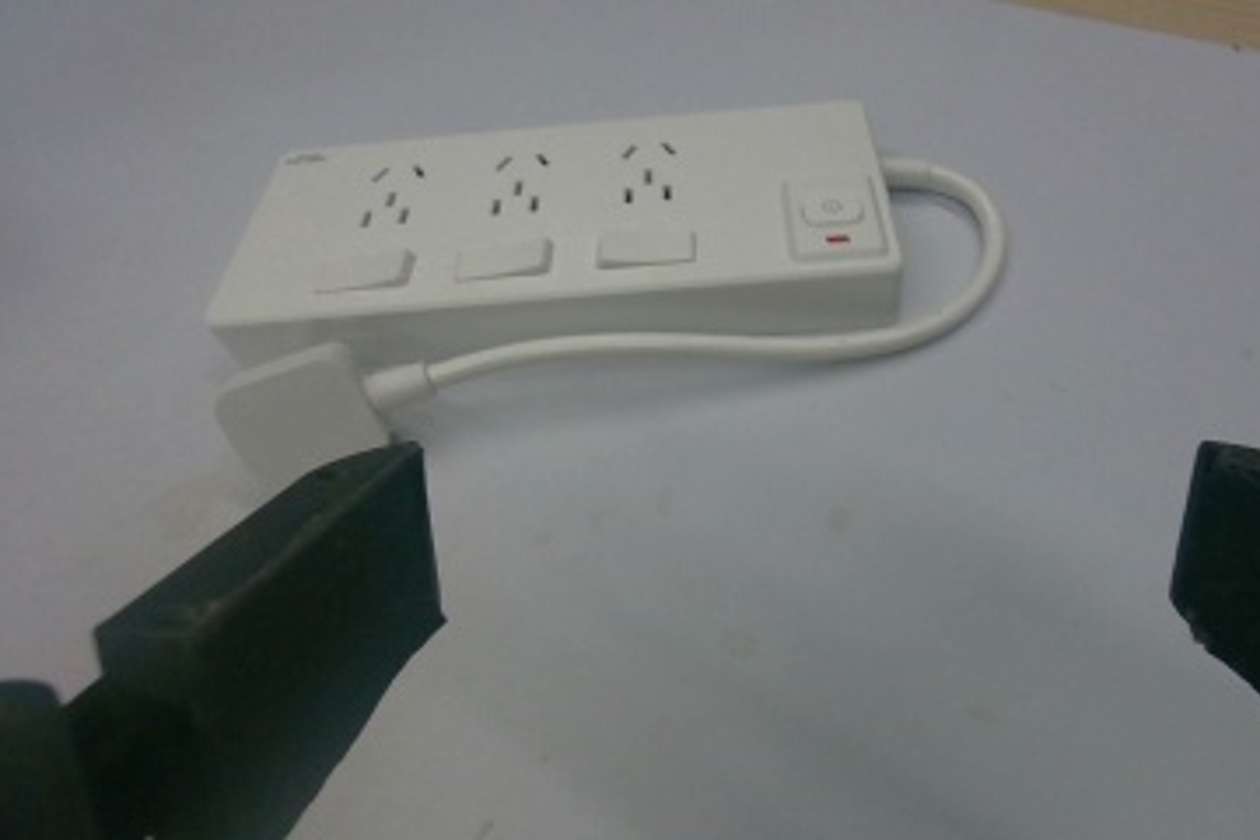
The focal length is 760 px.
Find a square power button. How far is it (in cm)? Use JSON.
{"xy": [831, 211], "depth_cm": 23.3}
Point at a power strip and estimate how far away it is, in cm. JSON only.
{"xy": [446, 246], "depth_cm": 24.2}
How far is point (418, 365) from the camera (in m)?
0.216
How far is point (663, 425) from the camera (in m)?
0.226
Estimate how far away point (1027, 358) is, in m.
0.229
